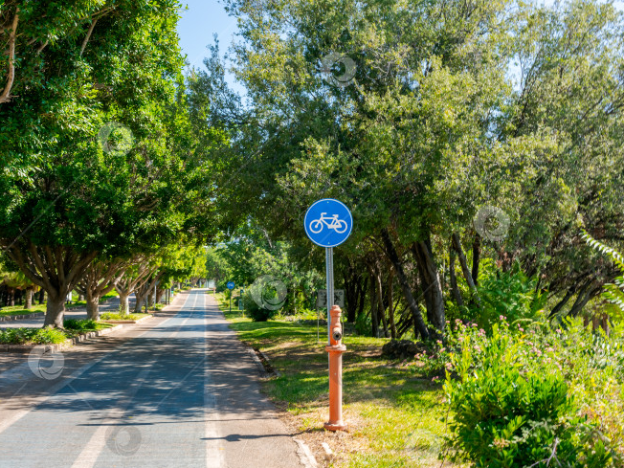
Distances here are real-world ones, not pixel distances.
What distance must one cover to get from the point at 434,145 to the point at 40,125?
7231 mm

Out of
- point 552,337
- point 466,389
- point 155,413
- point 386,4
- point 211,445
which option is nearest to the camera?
point 466,389

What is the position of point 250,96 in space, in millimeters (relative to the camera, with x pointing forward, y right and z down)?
(15260, -1646, -3681)

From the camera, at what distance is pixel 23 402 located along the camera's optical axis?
9460 millimetres

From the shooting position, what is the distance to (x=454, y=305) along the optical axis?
49.5ft

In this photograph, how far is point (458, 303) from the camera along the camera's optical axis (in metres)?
15.6

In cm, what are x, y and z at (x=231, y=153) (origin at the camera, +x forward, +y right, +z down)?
(1538, -217, -216)

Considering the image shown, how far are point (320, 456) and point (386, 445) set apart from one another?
2.59 ft

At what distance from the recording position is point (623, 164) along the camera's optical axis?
13962 mm

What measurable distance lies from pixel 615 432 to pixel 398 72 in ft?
37.2

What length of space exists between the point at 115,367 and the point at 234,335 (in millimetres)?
13193

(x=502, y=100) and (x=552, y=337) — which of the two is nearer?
(x=552, y=337)

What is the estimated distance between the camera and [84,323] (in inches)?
958

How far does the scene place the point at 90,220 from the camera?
18539 millimetres

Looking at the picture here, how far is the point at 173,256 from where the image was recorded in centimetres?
3210

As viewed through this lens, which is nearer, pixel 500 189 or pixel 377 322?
pixel 500 189

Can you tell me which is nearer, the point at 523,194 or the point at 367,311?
the point at 523,194

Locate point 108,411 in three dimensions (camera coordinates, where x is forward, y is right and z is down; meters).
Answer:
(8.84, -3.13, 2.72)

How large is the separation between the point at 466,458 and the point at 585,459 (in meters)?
0.92

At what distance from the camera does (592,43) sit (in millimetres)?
14006

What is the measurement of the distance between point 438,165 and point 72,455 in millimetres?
7887

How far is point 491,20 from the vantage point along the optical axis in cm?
1346

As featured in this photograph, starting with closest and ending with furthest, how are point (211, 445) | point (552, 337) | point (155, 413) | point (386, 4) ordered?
point (552, 337) → point (211, 445) → point (155, 413) → point (386, 4)
